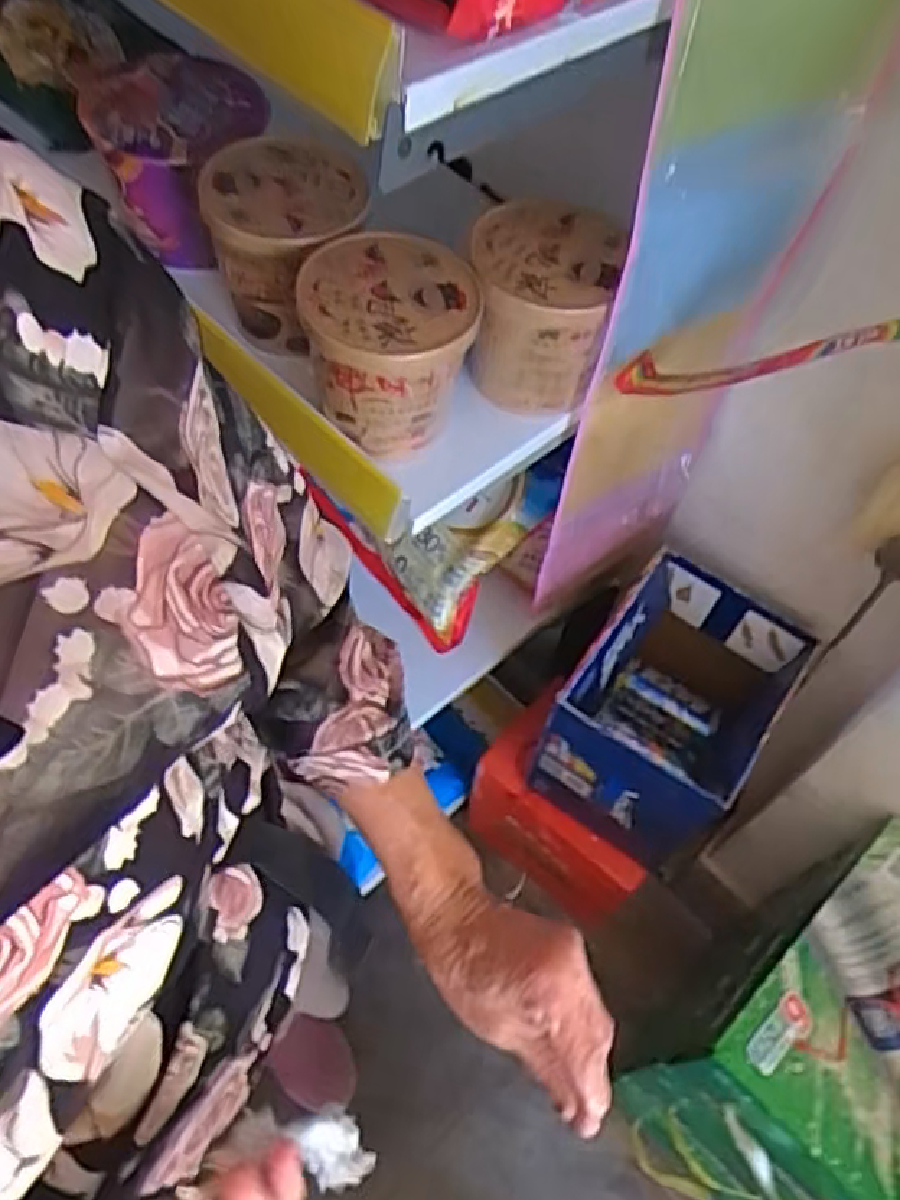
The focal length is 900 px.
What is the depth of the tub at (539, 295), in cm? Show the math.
Opposite edges: (547, 201), (547, 414)
Real span ≈ 15.1 cm
Span in pixels = 414 - 201 = 213 px
Depth = focal length * real span / span in pixels = 900 * 15.1 / 213 = 63.8 cm
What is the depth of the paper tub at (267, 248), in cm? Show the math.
Opposite edges: (285, 137), (286, 352)
Real span ≈ 15.5 cm
Span in pixels = sqrt((286 - 285)^2 + (352 - 137)^2) = 215 px
Depth = focal length * real span / span in pixels = 900 * 15.5 / 215 = 64.9 cm
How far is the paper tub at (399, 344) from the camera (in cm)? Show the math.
Opposite edges: (384, 230), (384, 459)
Real span ≈ 15.3 cm
Span in pixels = 459 - 230 = 229 px
Depth = focal length * real span / span in pixels = 900 * 15.3 / 229 = 60.1 cm
